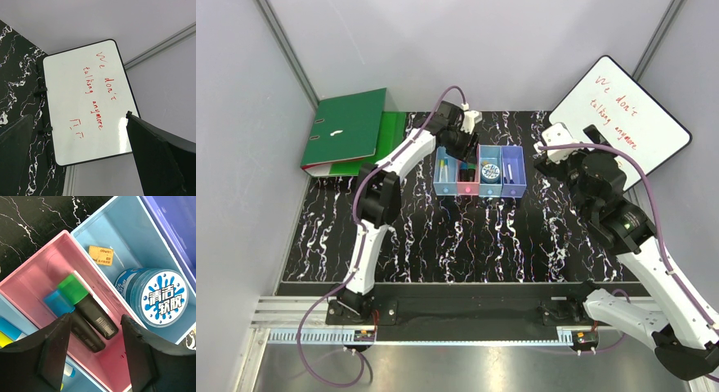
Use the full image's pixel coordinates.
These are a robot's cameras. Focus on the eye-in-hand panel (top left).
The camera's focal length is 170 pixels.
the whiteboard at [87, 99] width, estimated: 0.290 meters
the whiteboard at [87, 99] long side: 0.410 meters
